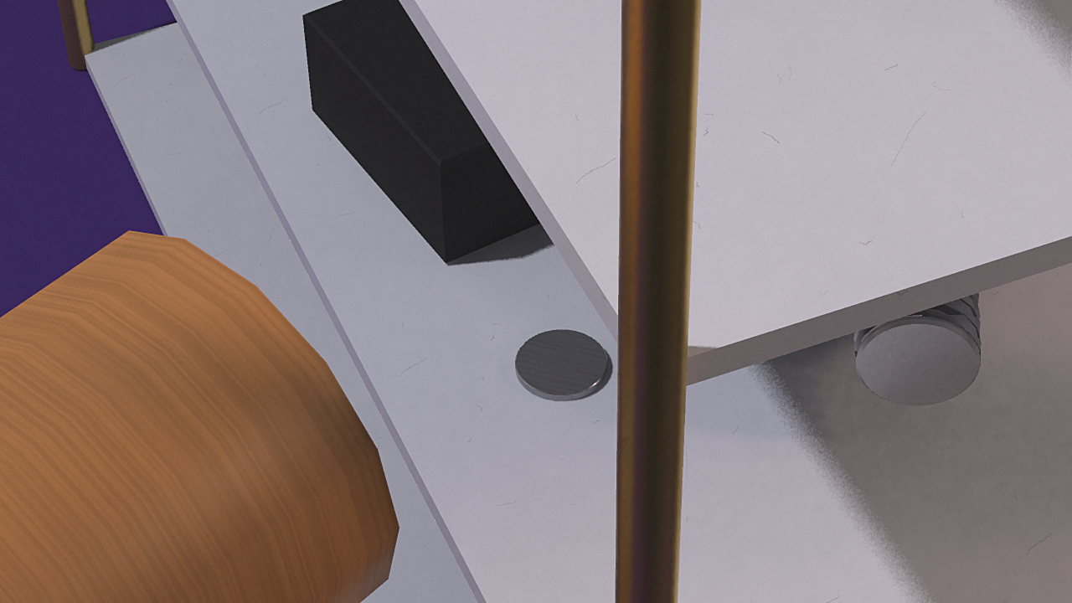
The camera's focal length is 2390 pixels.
Q: Quick check: how far is the coin @ column 561, row 364 from the point at column 1048, row 141 in centimeters? Say it as you would aloud.
A: seventeen centimetres
Q: Depth of the point at column 1048, row 141 from the viewer in centimeters? Say it as you would aloud.
A: thirty-seven centimetres
Q: In this picture, how far from the camera is the coin @ column 561, row 364 in centimeters? Say it as you would aloud.
A: fifty-two centimetres
Q: The point at column 533, row 304 — depth in centimeters? Say it as you would aloud.
A: fifty-four centimetres
